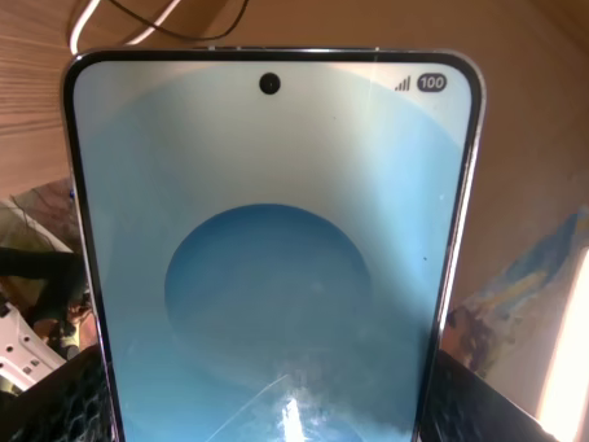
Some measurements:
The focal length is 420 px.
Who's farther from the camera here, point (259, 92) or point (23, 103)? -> Point (23, 103).
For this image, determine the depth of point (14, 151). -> Approx. 555 mm.
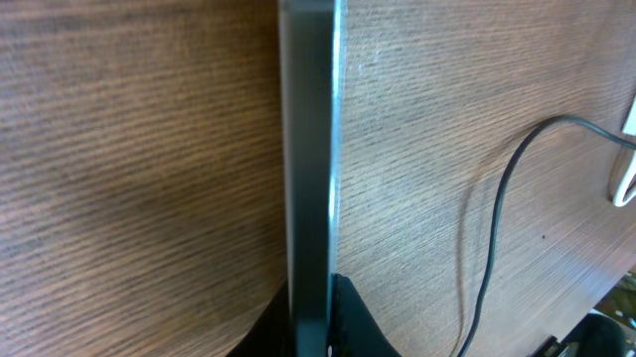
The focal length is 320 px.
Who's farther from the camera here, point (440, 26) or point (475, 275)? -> Point (475, 275).
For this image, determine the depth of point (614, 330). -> Approx. 1377 mm.
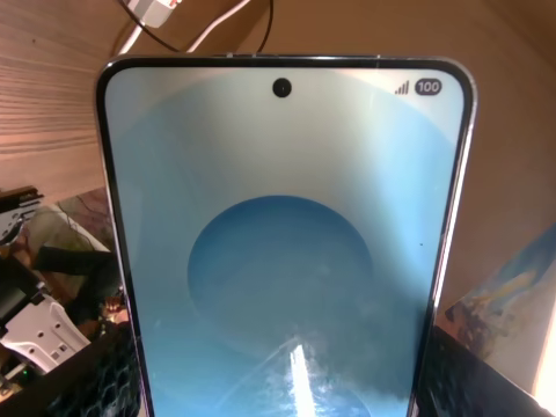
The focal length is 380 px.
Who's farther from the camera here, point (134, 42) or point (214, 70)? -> Point (134, 42).
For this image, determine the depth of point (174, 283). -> Approx. 82 mm.
